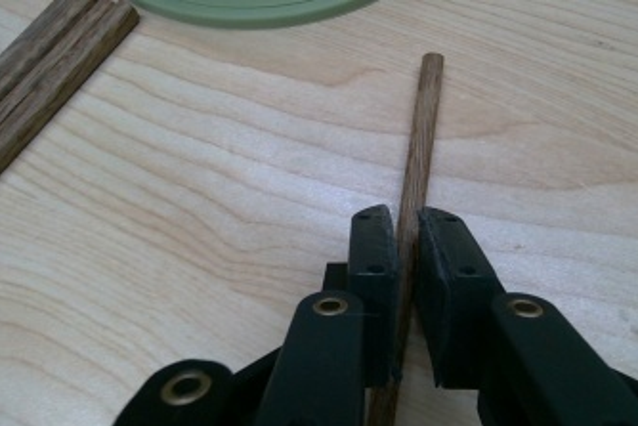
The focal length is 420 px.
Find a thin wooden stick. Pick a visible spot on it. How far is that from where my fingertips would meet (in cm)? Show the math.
Where the fingertips would meet: at (402, 253), depth ≈ 11.2 cm
Thin wooden stick: at (6, 130), depth ≈ 12.4 cm
Forward = object depth − fingertip depth = 12.4 − 11.2 = 1.2 cm
Right of the fingertips ≈ -11.8 cm
Down from the fingertips ≈ -3.6 cm
Total distance = √(forward² + right² + down²) = √(1.2² + (-11.8)² + (-3.6)²) = 12.4 cm
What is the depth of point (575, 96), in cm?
13.5
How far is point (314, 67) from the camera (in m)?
0.140
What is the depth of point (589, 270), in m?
0.113
